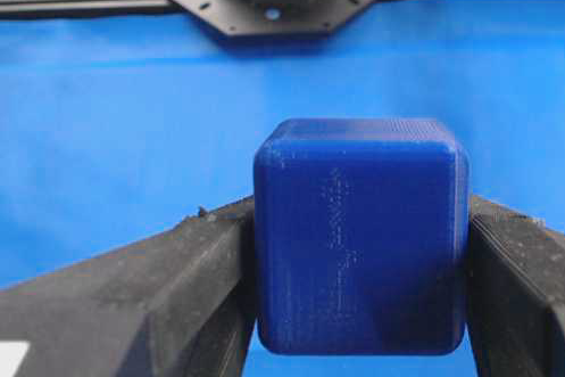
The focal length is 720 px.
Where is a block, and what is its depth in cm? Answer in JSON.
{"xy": [363, 234], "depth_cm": 13.0}
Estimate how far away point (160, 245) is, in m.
0.12
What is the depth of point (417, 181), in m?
0.13
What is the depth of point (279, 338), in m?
0.13
